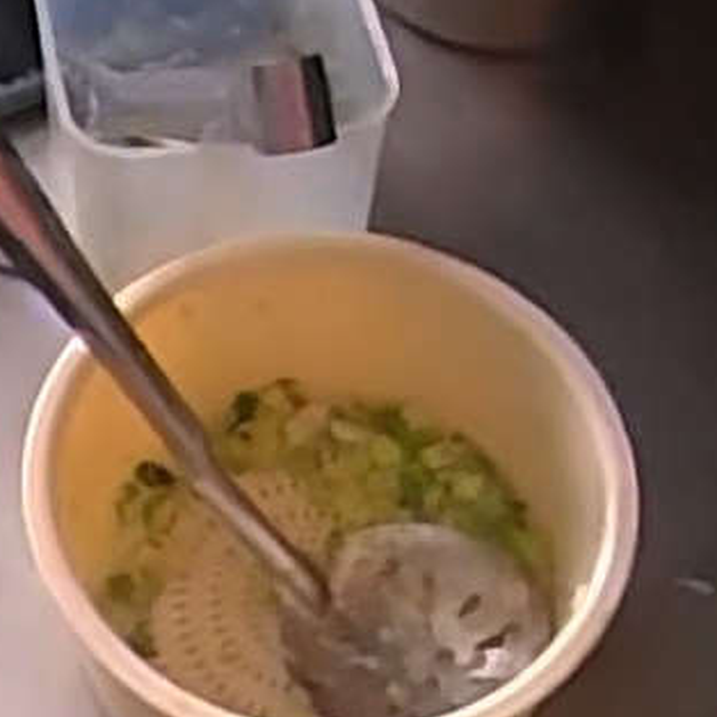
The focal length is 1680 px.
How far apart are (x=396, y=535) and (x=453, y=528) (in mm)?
18

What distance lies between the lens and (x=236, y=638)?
449 millimetres

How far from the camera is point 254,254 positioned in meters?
0.44

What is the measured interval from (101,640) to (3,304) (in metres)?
0.18

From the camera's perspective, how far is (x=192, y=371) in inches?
18.44

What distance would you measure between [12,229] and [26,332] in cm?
10.7

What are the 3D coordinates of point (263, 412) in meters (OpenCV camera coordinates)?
(-0.027, 0.016, 0.485)

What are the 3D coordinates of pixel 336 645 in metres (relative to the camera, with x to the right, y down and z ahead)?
(-0.006, 0.076, 0.450)

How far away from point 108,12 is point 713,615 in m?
0.27

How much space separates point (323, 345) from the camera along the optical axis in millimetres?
473

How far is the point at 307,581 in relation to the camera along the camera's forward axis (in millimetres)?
451

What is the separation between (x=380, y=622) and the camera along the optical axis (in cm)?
45.5

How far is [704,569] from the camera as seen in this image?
47.4cm

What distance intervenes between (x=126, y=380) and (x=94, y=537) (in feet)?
0.16

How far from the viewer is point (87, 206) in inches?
17.93

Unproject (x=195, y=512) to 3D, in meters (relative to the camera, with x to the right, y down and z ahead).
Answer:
(-0.045, 0.043, 0.467)

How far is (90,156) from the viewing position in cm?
43.6
